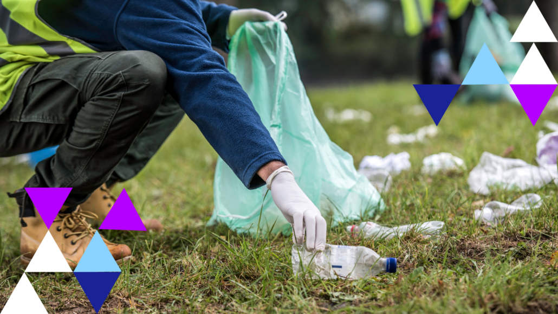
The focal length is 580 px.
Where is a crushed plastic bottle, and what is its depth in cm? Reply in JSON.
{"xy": [341, 262], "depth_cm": 126.2}
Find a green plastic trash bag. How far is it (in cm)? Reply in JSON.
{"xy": [291, 137], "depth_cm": 156.9}
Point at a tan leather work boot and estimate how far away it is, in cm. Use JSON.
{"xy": [62, 235], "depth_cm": 150.5}
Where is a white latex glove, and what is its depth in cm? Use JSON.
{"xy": [297, 209], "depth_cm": 119.2}
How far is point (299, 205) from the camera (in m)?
1.201
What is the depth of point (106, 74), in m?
1.369
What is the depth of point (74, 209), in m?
1.560
